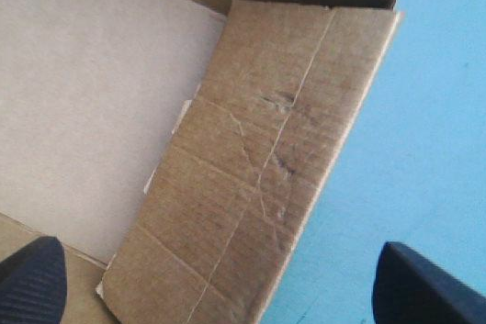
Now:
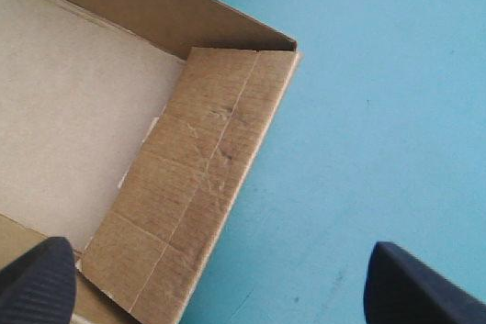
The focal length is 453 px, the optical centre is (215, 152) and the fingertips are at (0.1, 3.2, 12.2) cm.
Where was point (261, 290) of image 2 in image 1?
[319, 309]
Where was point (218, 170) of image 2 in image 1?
[275, 188]
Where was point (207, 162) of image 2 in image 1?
[258, 174]
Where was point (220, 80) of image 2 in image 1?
[274, 51]
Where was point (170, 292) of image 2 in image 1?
out of view
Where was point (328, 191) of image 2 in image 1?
[407, 187]
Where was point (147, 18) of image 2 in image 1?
out of view
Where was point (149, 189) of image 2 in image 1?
[182, 201]
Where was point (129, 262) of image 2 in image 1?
[159, 298]
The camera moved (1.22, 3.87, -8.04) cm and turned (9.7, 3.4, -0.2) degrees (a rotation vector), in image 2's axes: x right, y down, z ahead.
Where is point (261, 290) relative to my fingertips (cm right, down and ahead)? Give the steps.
Same point in image 1: (319, 309)
Lens distortion: small
Corrected for the turn = (319, 309) rotated by (-9.7, -3.4, 0.2) degrees = (297, 399)
Shift in y = 399 - 290 = 109 px
Pixels from centre = 399 - 152 = 247 px
Depth = (focal length * move down - pixels from centre * move ahead) / shift = (453 * 3.87 - 247 * (-8.04)) / 109 = (1753.11 - (-1985.88)) / 109 = 3738.99 / 109 = 34.3 cm
Right of the camera = (x - centre x) * depth / focal length = (261 - 215) * 34.3 / 453 = 3.5 cm
Down from the camera = (y - centre y) * depth / focal length = (290 - 152) * 34.3 / 453 = 10.4 cm
Offset = (right, down, depth) - fingertips = (3.5, 10.4, 34.3) - (0.1, 3.2, 12.2) = (3.4, 7.2, 22.1) cm
Between the fingers? no
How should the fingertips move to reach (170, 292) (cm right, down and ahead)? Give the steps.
Same point in image 1: out of view, so can't triangulate
Depth by eye ≈ 23.9 cm
Right of the camera = (x - centre x) * depth / focal length = (170 - 215) * 23.9 / 453 = -2.4 cm
Down from the camera = (y - centre y) * depth / focal length = (292 - 152) * 23.9 / 453 = 7.4 cm
Offset = (right, down, depth) - fingertips = (-2.4, 7.4, 23.9) - (0.1, 3.2, 12.2) = (-2.5, 4.2, 11.7) cm
Between the fingers? no
